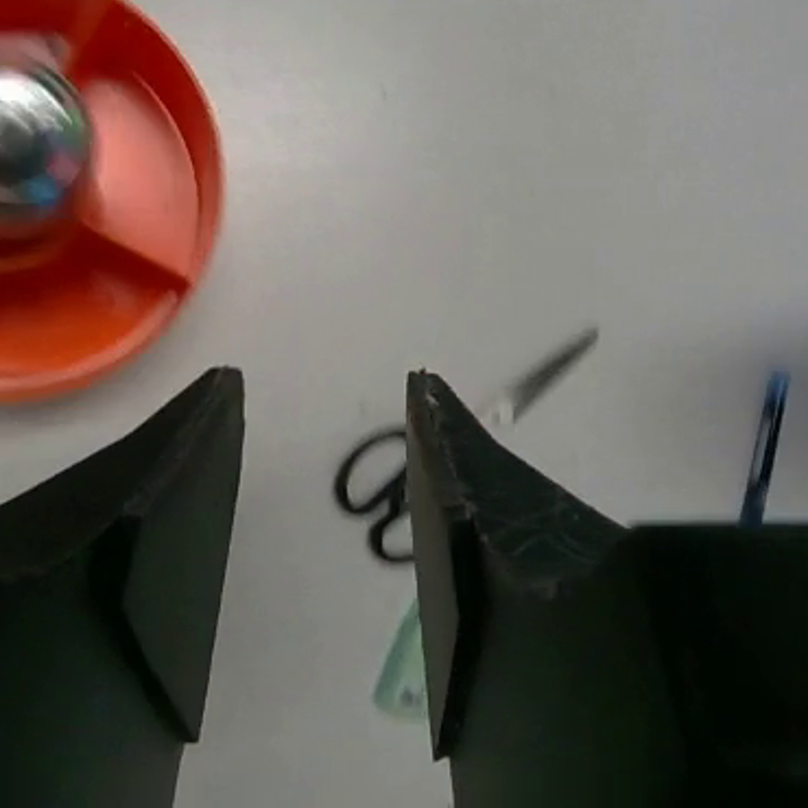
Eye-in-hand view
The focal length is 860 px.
**Question:** Side offset from my fingertips to the blue pen at 774,405?
Options: 237 millimetres right | 237 millimetres left
**Answer:** 237 millimetres right

**Question:** Side offset from my fingertips to the scissors at 381,507?
**Answer:** 18 millimetres right

**Question:** Need depth of the blue pen at 774,405 from the camera.
Options: 103 millimetres | 220 millimetres | 1004 millimetres | 470 millimetres
**Answer:** 470 millimetres

